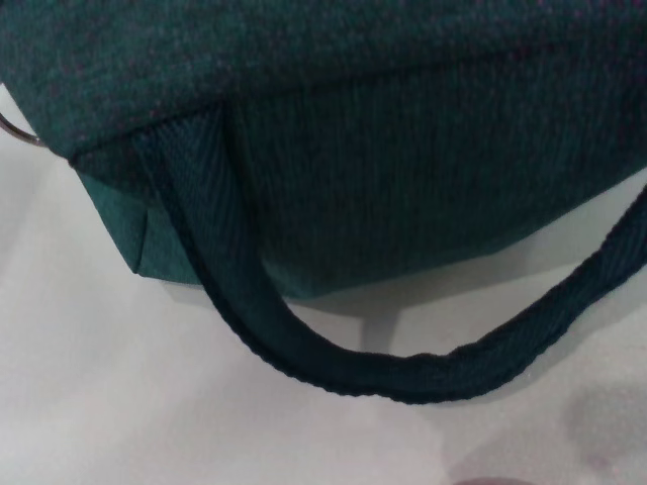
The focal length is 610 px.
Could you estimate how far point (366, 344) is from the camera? Estimated at 10.2 inches.
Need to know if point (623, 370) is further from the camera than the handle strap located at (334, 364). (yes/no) yes
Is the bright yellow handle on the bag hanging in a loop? It's a loop, but dark teal, not yellow.
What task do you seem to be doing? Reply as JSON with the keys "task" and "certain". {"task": "possibly reaching for a fabric bag by its handle", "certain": false}
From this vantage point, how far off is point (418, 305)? 10.4 inches from the camera.
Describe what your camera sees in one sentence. A dark teal fabric bag with a looped carrying handle sits on a plain whitish surface, with part of a metal-looking ring at the left edge.
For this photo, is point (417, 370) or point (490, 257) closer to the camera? Point (417, 370) is the nearer one.
